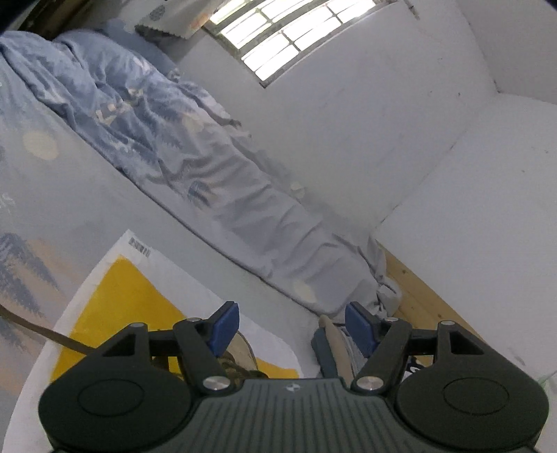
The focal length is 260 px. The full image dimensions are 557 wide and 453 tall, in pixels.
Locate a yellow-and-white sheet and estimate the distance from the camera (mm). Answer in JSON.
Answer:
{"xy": [118, 300], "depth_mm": 217}

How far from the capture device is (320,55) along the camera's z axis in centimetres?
116.5

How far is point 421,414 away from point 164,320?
0.296 meters

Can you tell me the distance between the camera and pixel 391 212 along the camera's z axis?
1.736 metres

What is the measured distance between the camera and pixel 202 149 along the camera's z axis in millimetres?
748

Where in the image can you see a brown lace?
[52, 336]

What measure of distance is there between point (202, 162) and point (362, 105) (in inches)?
43.36

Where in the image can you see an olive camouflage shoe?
(238, 371)

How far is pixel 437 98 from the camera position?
1.449 meters

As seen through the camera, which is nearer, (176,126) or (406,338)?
(406,338)

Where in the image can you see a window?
(289,38)

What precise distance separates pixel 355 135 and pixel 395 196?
0.536 metres

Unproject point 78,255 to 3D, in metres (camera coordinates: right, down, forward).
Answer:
(-0.245, 0.013, 0.222)

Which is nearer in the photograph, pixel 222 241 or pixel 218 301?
pixel 218 301

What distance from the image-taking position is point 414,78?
134.4cm

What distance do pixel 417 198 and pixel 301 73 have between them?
1111 mm

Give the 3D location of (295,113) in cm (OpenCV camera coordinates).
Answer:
(1.6, -70.6, 128.8)

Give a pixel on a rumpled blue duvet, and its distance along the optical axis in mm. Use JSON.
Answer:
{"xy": [146, 122], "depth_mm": 620}

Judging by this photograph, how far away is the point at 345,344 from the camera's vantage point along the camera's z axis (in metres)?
0.570

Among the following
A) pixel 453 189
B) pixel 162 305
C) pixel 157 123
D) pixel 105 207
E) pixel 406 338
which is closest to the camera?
pixel 406 338

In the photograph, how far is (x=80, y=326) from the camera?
0.151m

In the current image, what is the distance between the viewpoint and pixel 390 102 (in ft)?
4.575
